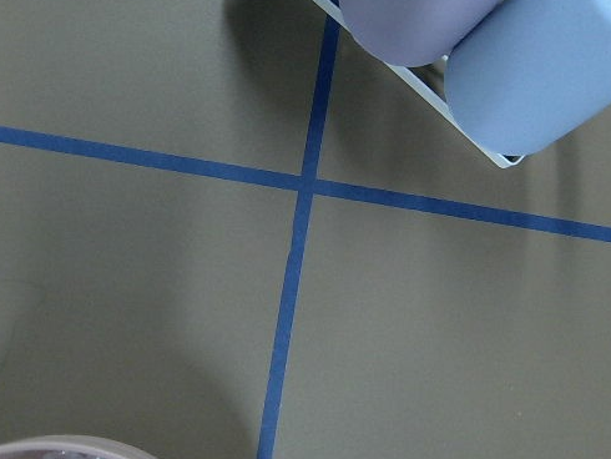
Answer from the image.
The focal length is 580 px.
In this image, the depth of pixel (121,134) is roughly 0.369 m.
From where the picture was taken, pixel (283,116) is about 0.379 m away.
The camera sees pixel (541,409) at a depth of 0.387 m.
